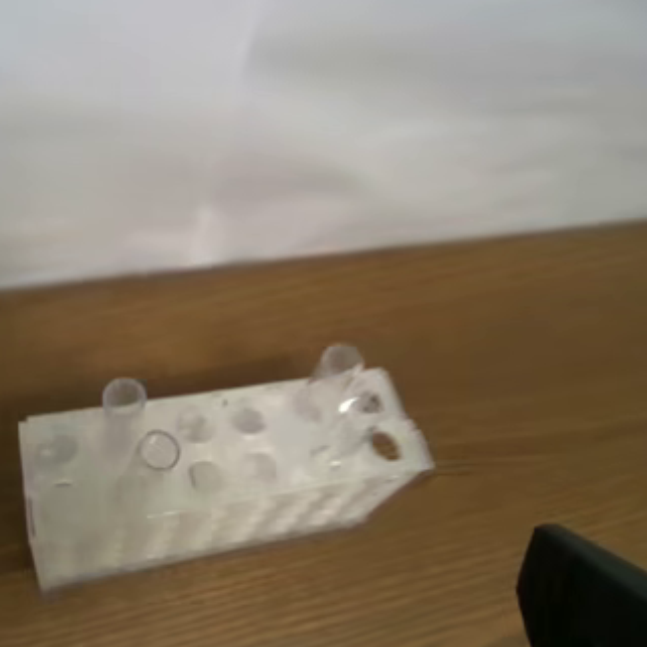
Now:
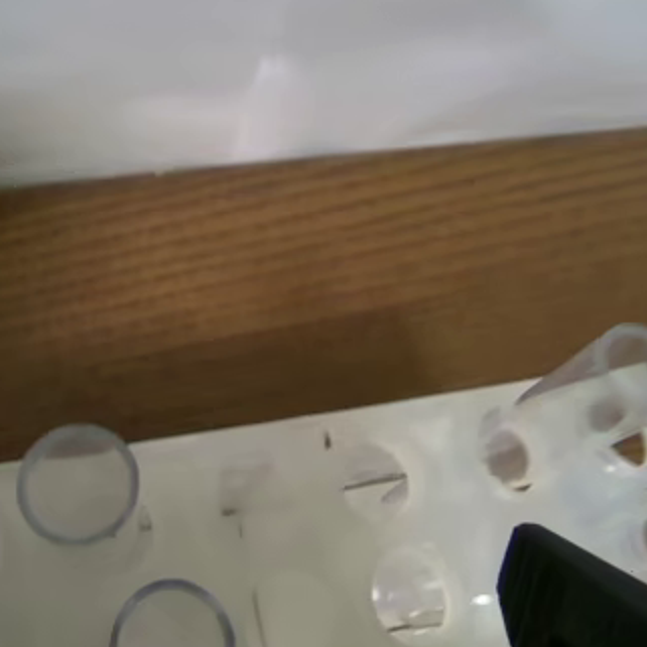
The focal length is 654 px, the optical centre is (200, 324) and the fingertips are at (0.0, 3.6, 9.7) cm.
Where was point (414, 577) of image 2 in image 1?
[265, 460]
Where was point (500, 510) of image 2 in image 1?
[307, 434]
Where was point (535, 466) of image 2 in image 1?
[323, 415]
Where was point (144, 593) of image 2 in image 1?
[149, 434]
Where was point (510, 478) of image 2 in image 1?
[313, 421]
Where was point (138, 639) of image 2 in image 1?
[146, 450]
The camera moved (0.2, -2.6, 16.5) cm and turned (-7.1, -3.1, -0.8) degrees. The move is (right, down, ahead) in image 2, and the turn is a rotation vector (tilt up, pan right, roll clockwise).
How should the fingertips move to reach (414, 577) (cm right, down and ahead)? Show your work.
In image 1: (265, 460)
Lens distortion: small
Corrected for the turn = (265, 460) rotated by (7.1, 3.1, 0.8) degrees = (298, 379)
Disparity in y = 379 - 577 = -198 px
Pixels from centre = 379 - 324 = 55 px
Depth = (focal length × move down - pixels from centre × move ahead) / disparity = (654 × (-2.6) - 55 × 16.5) / (-198) = (-1700.4 - 907.5) / (-198) = -2607.9 / (-198) = 13.2 cm
Right of the camera = (x - centre x) × depth / focal length = (414 - 200) × 13.2 / 654 = 4.3 cm
Down from the camera = (y - centre y) × depth / focal length = (577 - 324) × 13.2 / 654 = 5.1 cm
From the fingertips = (right, down, depth) - fingertips = (4.3, 5.1, 13.2) - (0.0, 3.6, 9.7) = (4.3, 1.5, 3.5) cm
Would closing now pinch that exact spot? no
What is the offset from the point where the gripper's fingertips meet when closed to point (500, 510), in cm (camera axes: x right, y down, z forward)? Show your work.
In image 1: (307, 434)
Lens distortion: small
Corrected for the turn = (307, 434) rotated by (7.1, 3.1, 0.8) degrees = (341, 354)
Disparity in x = 341 - 500 = -159 px
Pixels from centre = 341 - 200 = 141 px
Depth = (focal length × move right - pixels from centre × move ahead) / disparity = (654 × 0.2 - 141 × 16.5) / (-159) = (130.8 - 2326.5) / (-159) = -2195.7 / (-159) = 13.8 cm
Right of the camera = (x - centre x) × depth / focal length = (500 - 200) × 13.8 / 654 = 6.3 cm
Down from the camera = (y - centre y) × depth / focal length = (510 - 324) × 13.8 / 654 = 3.9 cm
From the fingertips = (right, down, depth) - fingertips = (6.3, 3.9, 13.8) - (0.0, 3.6, 9.7) = (6.3, 0.3, 4.1) cm
Would closing now pinch that exact spot? no
